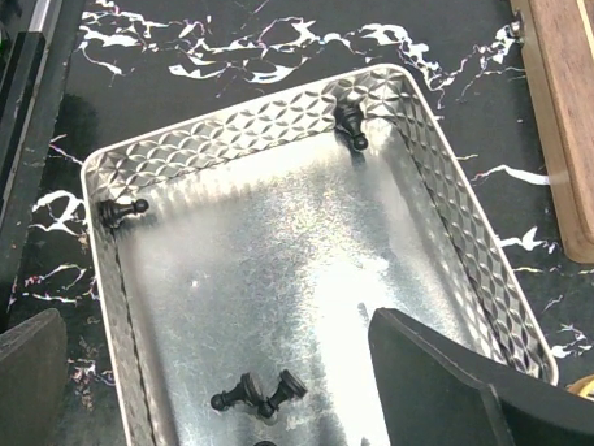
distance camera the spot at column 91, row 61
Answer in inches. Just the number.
14

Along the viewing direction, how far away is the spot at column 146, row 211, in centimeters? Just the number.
31

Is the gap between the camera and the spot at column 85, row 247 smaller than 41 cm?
Yes.

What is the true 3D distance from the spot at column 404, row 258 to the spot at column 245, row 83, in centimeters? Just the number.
15

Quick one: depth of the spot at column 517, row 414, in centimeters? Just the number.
8

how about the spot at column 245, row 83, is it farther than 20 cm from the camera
Yes.

